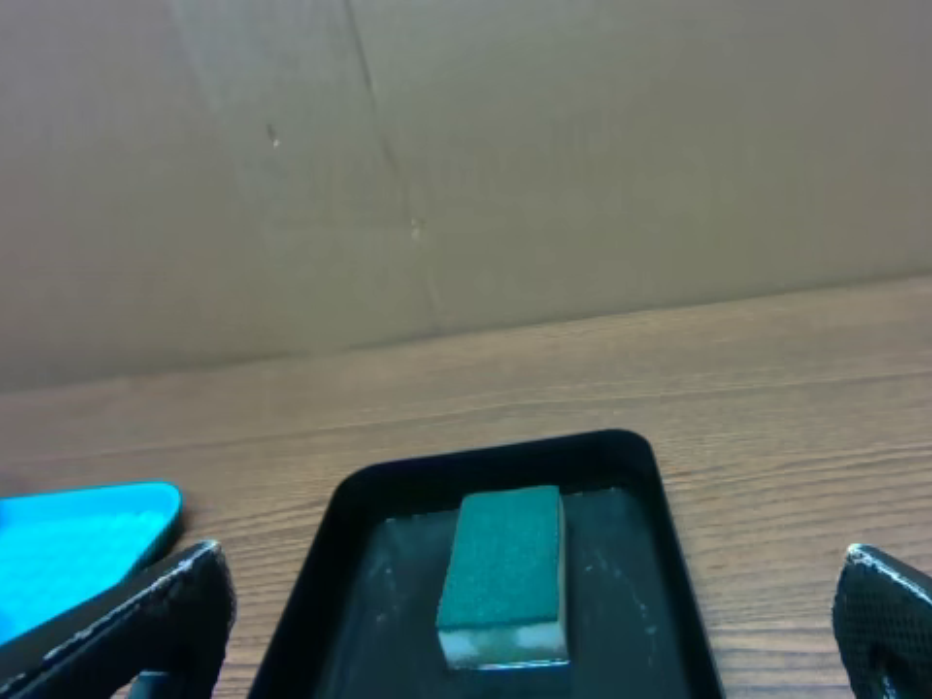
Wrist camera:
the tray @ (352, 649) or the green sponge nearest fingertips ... The green sponge.
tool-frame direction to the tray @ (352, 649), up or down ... Down.
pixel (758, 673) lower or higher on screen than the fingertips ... Lower.
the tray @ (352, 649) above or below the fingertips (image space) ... Below.
